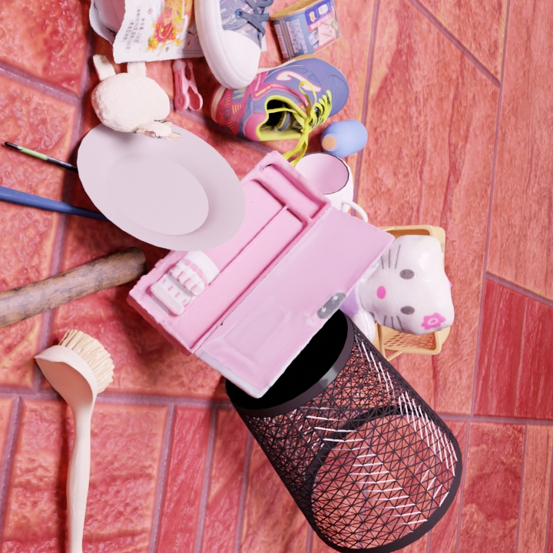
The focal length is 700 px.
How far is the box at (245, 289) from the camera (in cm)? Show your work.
Edge pixels: (320, 193), (183, 350)
Physical size across the line of sight ≈ 21.4 cm
Size in the image = √((320 - 183)² + (350 - 193)²) = 208 px
Distance from the camera = focal length × physical size / size in the image = 700 × 21.4 / 208 = 72.0 cm
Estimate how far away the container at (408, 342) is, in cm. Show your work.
Edge pixels: (407, 225), (413, 353)
Physical size across the line of sight ≈ 18.6 cm
Size in the image = √((413 - 407)² + (353 - 225)²) = 128 px
Distance from the camera = focal length × physical size / size in the image = 700 × 18.6 / 128 = 101.7 cm
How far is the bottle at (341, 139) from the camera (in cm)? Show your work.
Edge pixels: (320, 138), (367, 138)
Physical size across the line of sight ≈ 6.2 cm
Size in the image = 367 - 320 = 47 px
Distance from the camera = focal length × physical size / size in the image = 700 × 6.2 / 47 = 92.3 cm
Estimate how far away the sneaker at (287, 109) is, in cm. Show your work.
Edge pixels: (315, 55), (245, 140)
Physical size across the line of sight ≈ 13.3 cm
Size in the image = √((315 - 245)² + (140 - 55)²) = 110 px
Distance from the camera = focal length × physical size / size in the image = 700 × 13.3 / 110 = 84.6 cm
